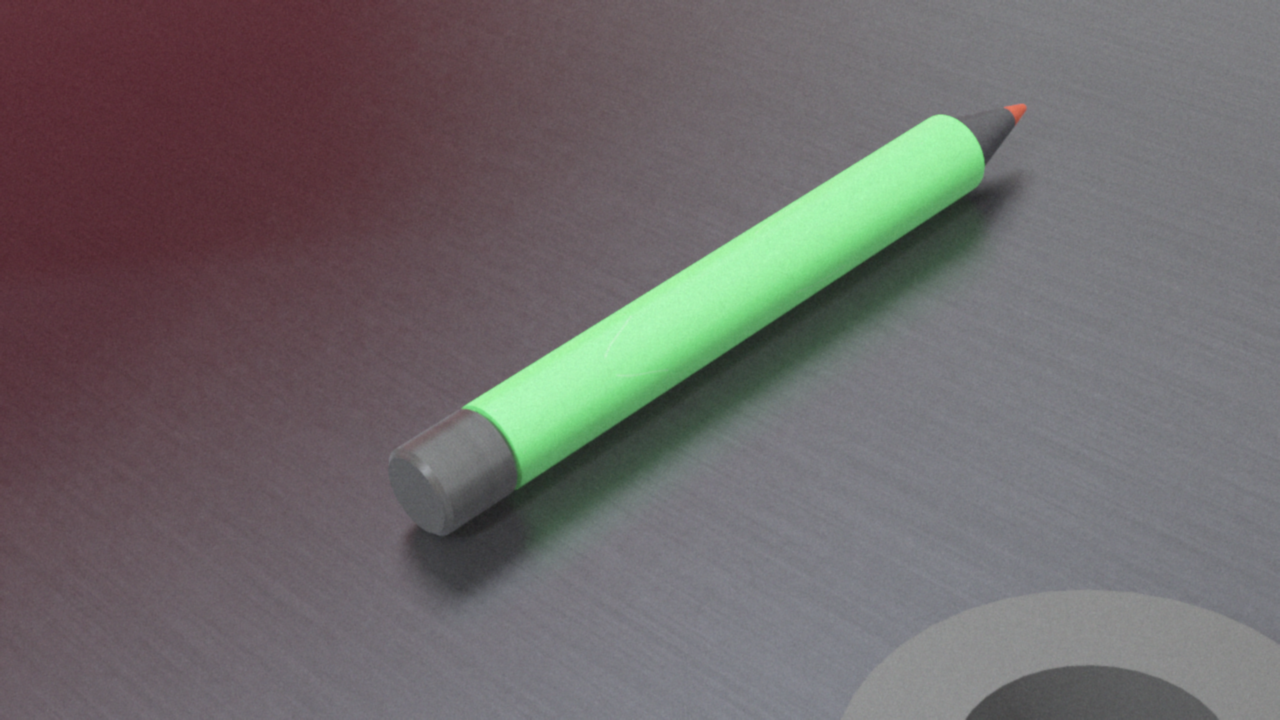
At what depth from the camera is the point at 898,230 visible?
0.372 metres

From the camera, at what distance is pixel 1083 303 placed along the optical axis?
35.6cm

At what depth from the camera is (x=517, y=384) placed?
330mm

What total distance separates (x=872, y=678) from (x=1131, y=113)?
0.181m

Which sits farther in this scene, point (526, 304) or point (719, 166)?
point (719, 166)

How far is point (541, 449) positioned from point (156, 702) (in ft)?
0.222

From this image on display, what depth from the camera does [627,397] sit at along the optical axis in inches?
13.26

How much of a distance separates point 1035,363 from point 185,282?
15.8 cm

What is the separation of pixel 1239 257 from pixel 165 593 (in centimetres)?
18.4

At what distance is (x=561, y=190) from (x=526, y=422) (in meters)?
0.094

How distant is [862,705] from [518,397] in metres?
0.091

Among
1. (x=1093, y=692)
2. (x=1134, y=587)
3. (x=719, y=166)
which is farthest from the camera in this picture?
(x=719, y=166)

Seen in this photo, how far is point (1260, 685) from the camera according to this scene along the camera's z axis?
252 mm

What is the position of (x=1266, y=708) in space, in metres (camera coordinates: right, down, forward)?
(0.072, 0.040, 0.249)

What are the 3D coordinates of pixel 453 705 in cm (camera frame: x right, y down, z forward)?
(-2.5, 4.7, 29.4)

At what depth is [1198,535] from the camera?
30.4 cm

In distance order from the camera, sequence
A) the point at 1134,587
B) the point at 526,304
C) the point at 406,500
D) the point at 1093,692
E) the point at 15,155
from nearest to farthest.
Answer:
the point at 1093,692 → the point at 1134,587 → the point at 406,500 → the point at 526,304 → the point at 15,155

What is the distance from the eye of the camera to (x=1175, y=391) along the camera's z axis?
1.093ft

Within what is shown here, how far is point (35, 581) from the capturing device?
329 millimetres

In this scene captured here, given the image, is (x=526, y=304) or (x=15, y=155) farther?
(x=15, y=155)

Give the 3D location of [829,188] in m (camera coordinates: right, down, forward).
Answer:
(0.032, -0.029, 0.368)

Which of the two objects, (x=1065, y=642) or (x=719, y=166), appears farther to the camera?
(x=719, y=166)

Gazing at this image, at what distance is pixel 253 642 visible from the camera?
0.310 m
